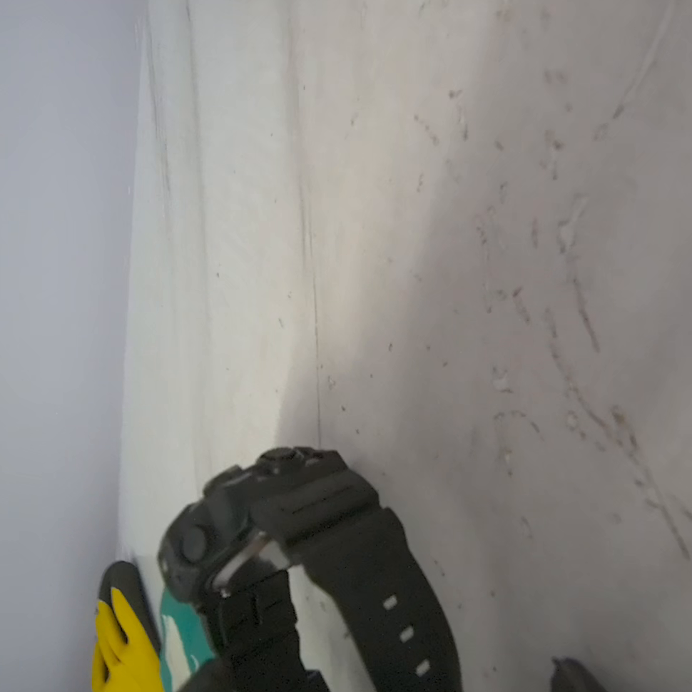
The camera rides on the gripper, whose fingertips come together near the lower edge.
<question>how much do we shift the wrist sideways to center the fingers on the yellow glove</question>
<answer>Left: 7.6 inches.</answer>
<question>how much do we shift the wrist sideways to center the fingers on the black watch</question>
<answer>Left: 0.9 inches.</answer>
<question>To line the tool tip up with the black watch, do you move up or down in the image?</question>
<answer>Up.</answer>
